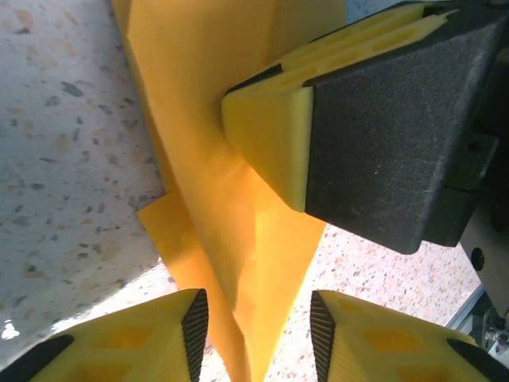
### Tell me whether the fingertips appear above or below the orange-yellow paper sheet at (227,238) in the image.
below

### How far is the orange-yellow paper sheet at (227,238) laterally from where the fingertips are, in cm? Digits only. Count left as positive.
1.2

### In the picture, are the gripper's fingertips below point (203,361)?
nope

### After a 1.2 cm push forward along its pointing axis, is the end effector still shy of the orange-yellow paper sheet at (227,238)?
yep

